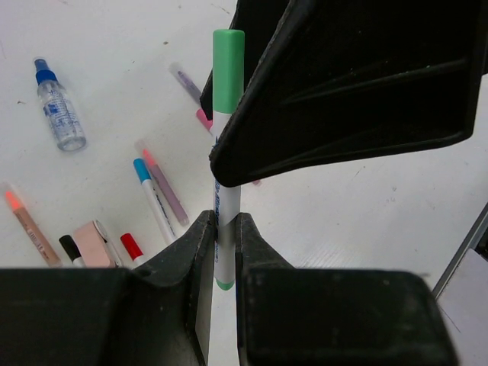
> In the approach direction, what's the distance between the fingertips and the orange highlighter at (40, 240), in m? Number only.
0.073
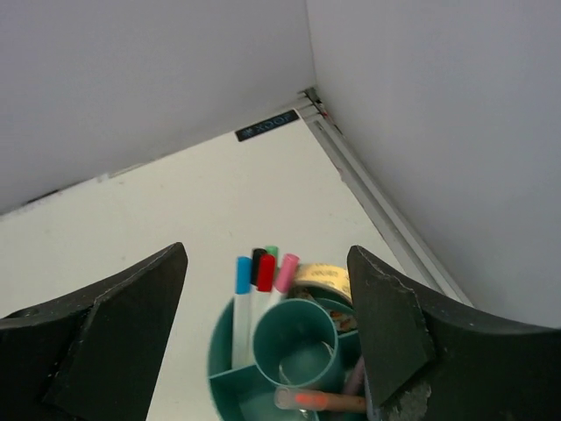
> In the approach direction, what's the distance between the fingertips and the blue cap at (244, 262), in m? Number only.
0.068
